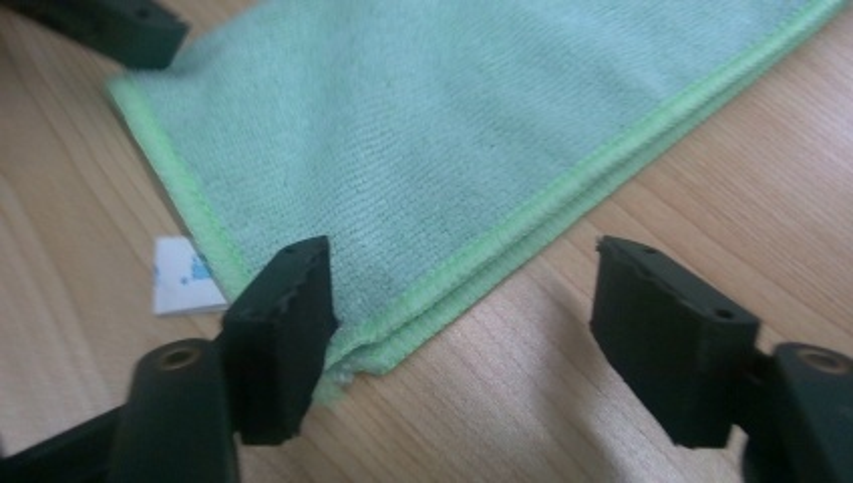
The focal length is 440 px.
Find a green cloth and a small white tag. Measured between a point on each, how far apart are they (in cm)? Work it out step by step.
Green cloth: at (415, 127), depth ≈ 12.4 cm
Small white tag: at (188, 294), depth ≈ 11.5 cm
Offset across the image ≈ 7.6 cm
Depth offset = 12.4 - 11.5 = 0.9 cm
Distance = √(offset across the image² + depth offset²) = √(7.6² + 0.9²) = 7.7 cm
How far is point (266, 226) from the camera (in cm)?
10.5
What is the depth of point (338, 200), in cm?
10.7
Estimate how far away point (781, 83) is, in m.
0.149
